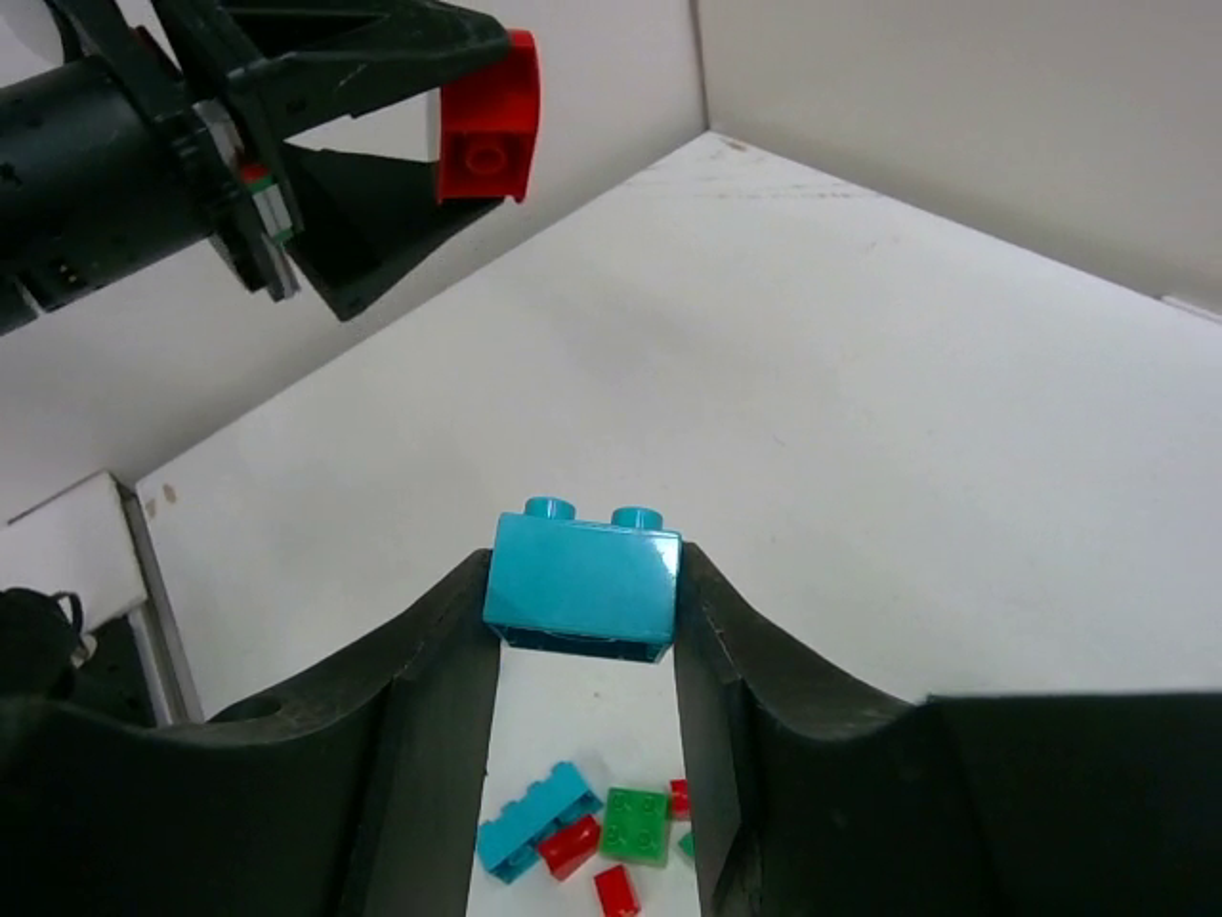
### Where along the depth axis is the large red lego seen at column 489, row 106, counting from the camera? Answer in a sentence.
The large red lego seen at column 489, row 106 sits 23.8cm from the camera.

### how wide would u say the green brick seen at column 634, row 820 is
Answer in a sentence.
The real width of the green brick seen at column 634, row 820 is roughly 3.2cm.

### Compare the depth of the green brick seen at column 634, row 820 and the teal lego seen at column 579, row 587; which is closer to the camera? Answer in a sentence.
Of the teal lego seen at column 579, row 587 and the green brick seen at column 634, row 820, the one nearer the lens is the teal lego.

